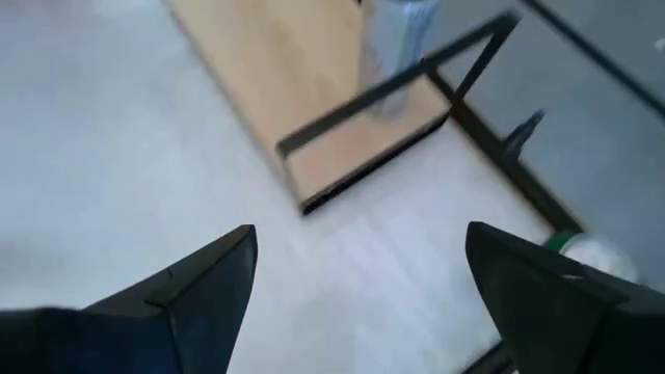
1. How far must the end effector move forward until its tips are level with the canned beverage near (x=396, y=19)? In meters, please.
Along the gripper's pointing direction, the canned beverage near (x=396, y=19) lies ahead of the fingertips by 0.167 m.
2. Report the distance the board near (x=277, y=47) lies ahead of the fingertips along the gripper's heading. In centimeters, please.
Looking down the gripper's axis, the fingertips are behind the board near (x=277, y=47) by 34.2 cm.
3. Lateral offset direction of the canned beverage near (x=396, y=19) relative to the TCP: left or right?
The lateral correction needed for the canned beverage near (x=396, y=19) is to the right.
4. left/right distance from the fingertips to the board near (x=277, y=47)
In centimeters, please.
Relative to the jaws, the side-to-side position of the board near (x=277, y=47) is 7.6 cm to the left.
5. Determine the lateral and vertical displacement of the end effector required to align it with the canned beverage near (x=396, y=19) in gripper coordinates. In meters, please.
In the gripper frame, pointing the fingers straight at the canned beverage near (x=396, y=19) calls for a shift of 0.035 m to the right and 0.082 m up.
